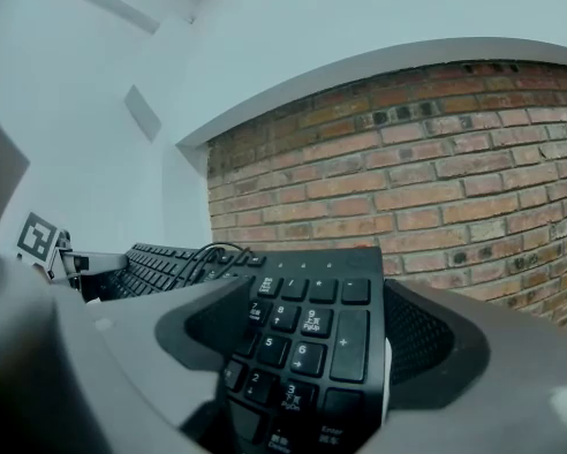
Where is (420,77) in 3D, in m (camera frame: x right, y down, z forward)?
(0.371, -0.411, 0.282)

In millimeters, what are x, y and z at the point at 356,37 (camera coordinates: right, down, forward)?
(151, -433, 235)

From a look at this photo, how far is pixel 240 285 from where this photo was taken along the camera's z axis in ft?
0.290

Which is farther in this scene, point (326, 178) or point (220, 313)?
point (326, 178)

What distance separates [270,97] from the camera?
16.50 inches

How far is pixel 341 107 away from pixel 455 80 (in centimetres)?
36.0

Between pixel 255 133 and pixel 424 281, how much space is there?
725 mm

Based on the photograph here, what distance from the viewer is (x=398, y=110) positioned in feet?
1.110

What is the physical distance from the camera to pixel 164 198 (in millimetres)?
615

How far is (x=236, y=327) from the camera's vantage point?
0.283 ft

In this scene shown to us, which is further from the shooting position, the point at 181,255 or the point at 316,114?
the point at 316,114

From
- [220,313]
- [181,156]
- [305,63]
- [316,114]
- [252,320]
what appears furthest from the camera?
[181,156]

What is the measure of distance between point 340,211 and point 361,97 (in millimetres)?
347

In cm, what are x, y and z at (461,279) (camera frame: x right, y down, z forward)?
(44.4, 15.9, 31.0)

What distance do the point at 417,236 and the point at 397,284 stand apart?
1.324 ft

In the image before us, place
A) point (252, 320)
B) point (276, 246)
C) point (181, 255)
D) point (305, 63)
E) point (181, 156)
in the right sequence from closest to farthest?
point (252, 320) < point (181, 255) < point (305, 63) < point (276, 246) < point (181, 156)

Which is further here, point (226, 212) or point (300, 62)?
point (226, 212)

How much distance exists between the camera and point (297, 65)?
1.056ft

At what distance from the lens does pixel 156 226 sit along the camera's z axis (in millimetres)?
604

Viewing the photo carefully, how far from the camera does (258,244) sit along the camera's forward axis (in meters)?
0.628

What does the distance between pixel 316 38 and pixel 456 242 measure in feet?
2.096

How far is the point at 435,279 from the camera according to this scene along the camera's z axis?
0.348 meters

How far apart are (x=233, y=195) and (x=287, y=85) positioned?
0.437 meters
